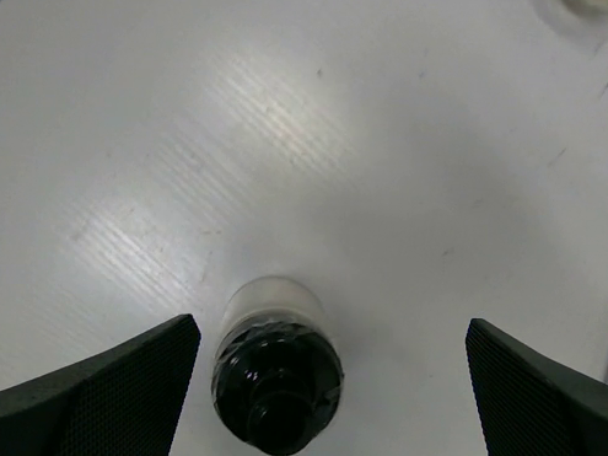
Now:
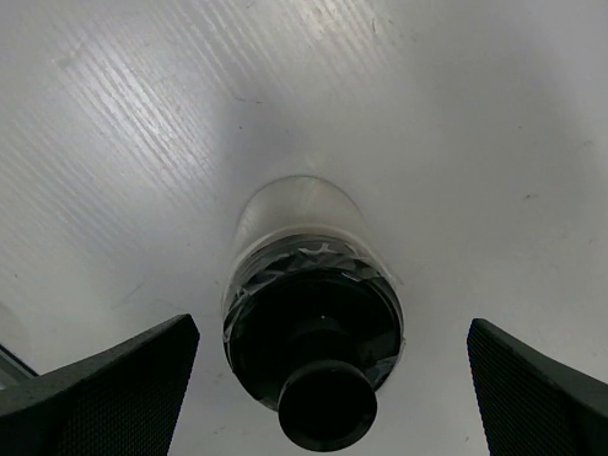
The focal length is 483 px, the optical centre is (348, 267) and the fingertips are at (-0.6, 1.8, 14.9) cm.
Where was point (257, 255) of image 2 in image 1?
[228, 336]
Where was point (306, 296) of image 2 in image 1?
[262, 355]
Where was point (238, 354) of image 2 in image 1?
[229, 416]
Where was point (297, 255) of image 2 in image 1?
[251, 328]
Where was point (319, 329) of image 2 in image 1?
[275, 375]
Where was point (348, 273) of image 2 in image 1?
[288, 333]
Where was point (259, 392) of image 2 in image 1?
[246, 436]
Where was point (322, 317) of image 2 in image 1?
[280, 369]
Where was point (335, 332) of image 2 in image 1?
[287, 375]
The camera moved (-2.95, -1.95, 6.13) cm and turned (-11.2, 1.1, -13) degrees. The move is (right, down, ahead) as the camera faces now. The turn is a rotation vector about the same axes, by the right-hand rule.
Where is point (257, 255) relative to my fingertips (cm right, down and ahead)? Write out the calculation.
In image 1: (228, 336)
Lens distortion: small
With the camera's turn undone = (228, 336) rotated by (11.2, -1.1, 13) degrees = (217, 212)
Disparity in y = 212 - 255 = -43 px
Pixels from centre = 212 - 267 = -55 px
Depth = (focal length · move down - pixels from centre · move ahead) / disparity = (483 · (-1.95) - (-55) · 6.13) / (-43) = (-941.85 - (-337.15)) / (-43) = -604.7 / (-43) = 14.1 cm
Right of the camera = (x - centre x) · depth / focal length = (257 - 348) · 14.1 / 483 = -2.7 cm
Down from the camera = (y - centre y) · depth / focal length = (255 - 267) · 14.1 / 483 = -0.4 cm
From the fingertips = (right, down, depth) - fingertips = (-2.7, -0.4, 14.1) - (-0.6, 1.8, 14.9) = (-2.1, -2.2, -0.8) cm
Would the fingertips close on that exact spot? no
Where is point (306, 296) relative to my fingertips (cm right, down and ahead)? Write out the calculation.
In image 1: (262, 355)
Lens distortion: small
With the camera's turn undone = (262, 355) rotated by (11.2, -1.1, 13) degrees = (247, 238)
Disparity in x = 247 - 306 = -59 px
Pixels from centre = 247 - 348 = -101 px
Depth = (focal length · move right - pixels from centre · move ahead) / disparity = (483 · (-2.95) - (-101) · 6.13) / (-59) = (-1424.85 - (-619.13)) / (-59) = -805.72 / (-59) = 13.7 cm
Right of the camera = (x - centre x) · depth / focal length = (306 - 348) · 13.7 / 483 = -1.2 cm
Down from the camera = (y - centre y) · depth / focal length = (296 - 267) · 13.7 / 483 = 0.8 cm
From the fingertips = (right, down, depth) - fingertips = (-1.2, 0.8, 13.7) - (-0.6, 1.8, 14.9) = (-0.6, -1.0, -1.2) cm
Would the fingertips close on that exact spot? maybe
